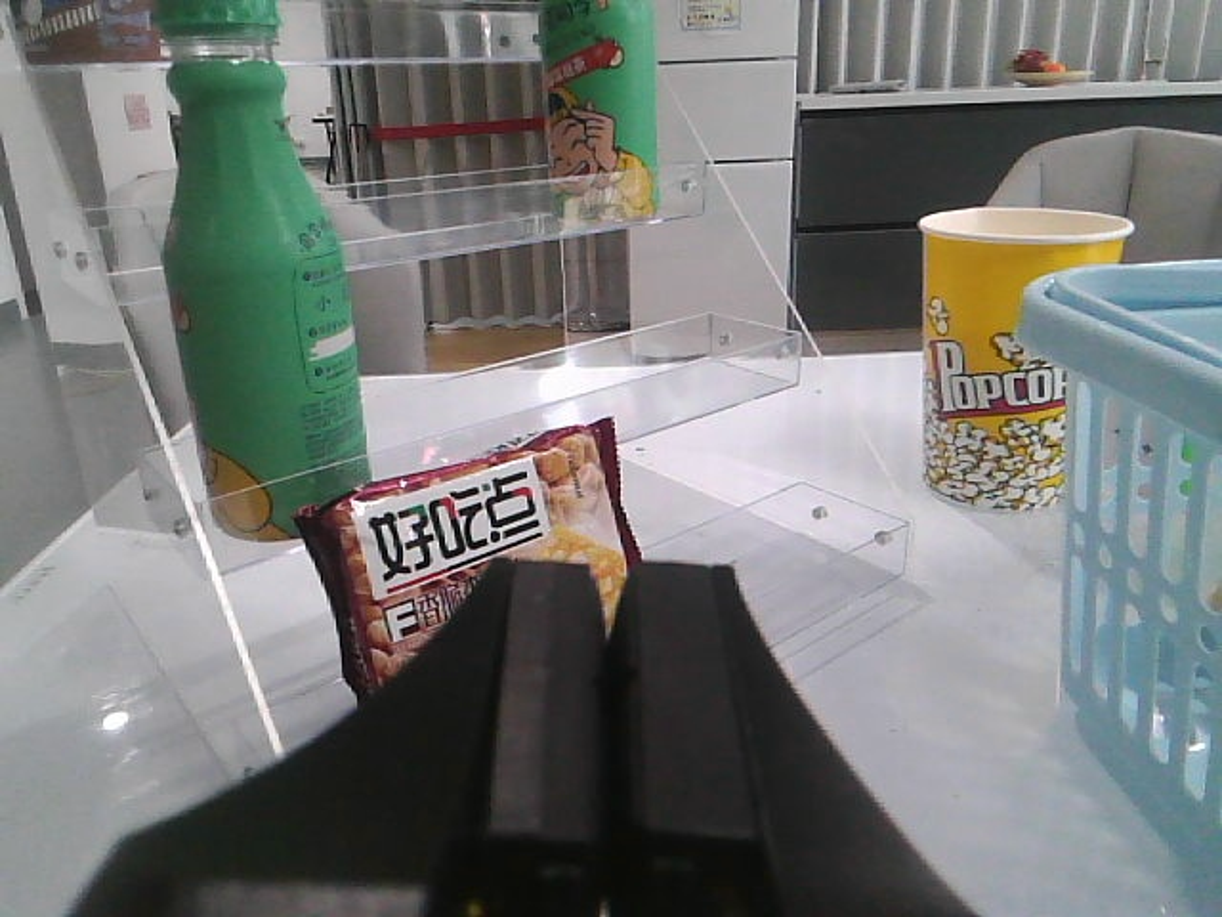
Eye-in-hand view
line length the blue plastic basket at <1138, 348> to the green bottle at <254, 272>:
11.6 inches
